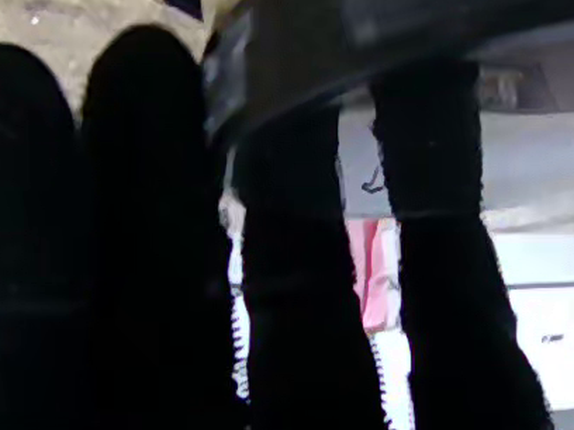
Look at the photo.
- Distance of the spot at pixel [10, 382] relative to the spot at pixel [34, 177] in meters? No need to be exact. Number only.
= 0.02
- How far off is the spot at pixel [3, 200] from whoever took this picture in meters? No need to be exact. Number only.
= 0.08
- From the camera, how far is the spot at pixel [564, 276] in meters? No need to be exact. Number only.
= 0.98
